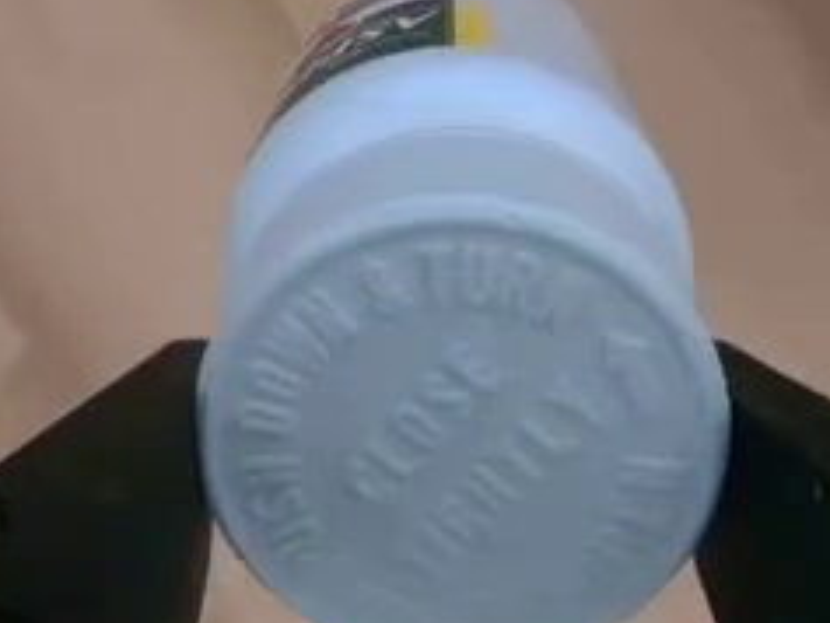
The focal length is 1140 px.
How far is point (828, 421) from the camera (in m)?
0.09
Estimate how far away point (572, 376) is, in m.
0.09
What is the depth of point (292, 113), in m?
0.11
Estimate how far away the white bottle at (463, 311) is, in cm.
8.4
